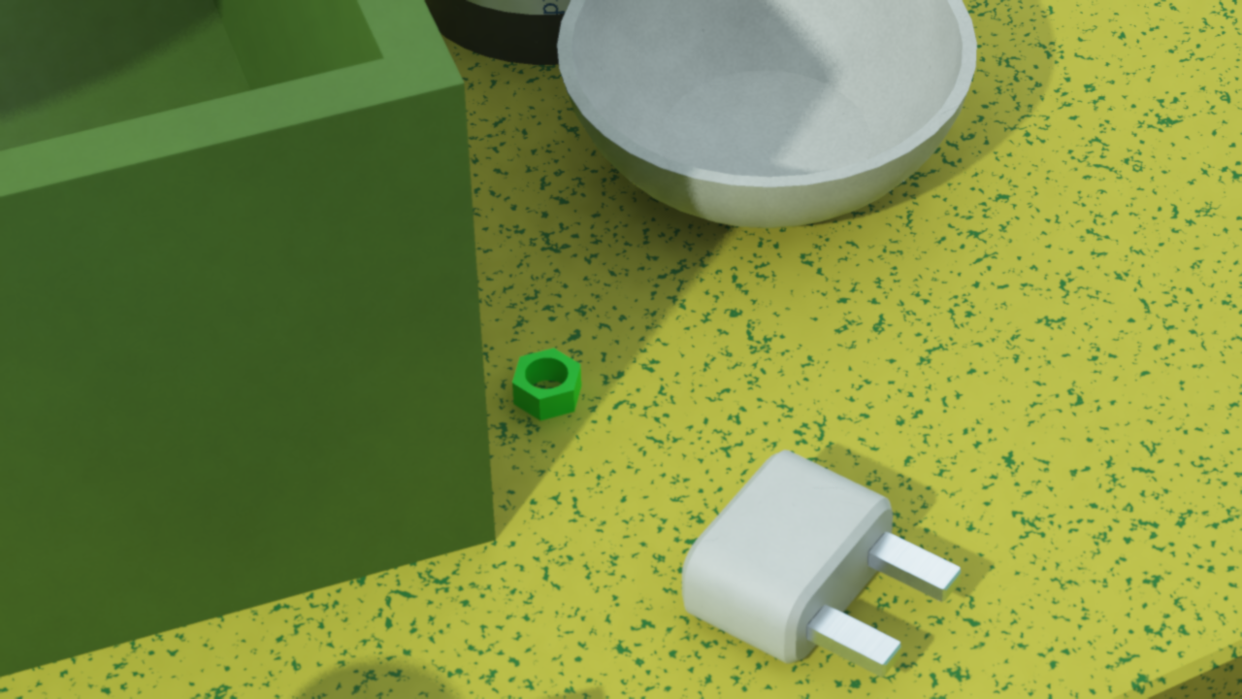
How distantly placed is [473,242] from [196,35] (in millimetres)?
186

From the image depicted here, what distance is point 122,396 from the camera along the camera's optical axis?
0.606 meters

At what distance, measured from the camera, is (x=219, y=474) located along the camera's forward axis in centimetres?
62.9

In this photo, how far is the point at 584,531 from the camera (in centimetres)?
67.0

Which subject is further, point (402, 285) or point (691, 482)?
point (691, 482)

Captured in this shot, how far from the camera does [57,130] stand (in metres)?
0.751

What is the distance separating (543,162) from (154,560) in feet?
0.498

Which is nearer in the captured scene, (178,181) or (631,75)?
(178,181)

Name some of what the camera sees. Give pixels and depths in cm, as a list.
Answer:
- charger [804, 564]: 63.7 cm

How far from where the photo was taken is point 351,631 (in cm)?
65.3

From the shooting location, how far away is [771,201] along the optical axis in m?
0.696

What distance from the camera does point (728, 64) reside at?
0.759m

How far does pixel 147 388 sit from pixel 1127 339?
21.4 centimetres

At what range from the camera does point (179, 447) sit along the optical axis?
620 millimetres

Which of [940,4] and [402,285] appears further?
[940,4]

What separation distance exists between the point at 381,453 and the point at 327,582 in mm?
35

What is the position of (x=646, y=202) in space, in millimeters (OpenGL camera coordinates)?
(6, 32, -736)

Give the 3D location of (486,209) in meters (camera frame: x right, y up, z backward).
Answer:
(-0.029, 0.031, -0.735)
